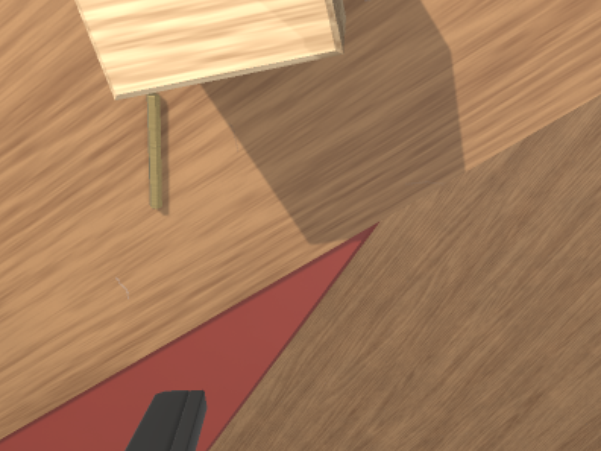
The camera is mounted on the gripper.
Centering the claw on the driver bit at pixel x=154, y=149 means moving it 74mm left and 3mm up.
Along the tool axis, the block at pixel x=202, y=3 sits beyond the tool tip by 56mm.
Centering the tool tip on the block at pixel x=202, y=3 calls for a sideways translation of 41mm left.
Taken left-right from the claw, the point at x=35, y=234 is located 124mm left.
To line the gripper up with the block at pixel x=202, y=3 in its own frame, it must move 55mm up.
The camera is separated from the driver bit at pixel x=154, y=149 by 189mm.
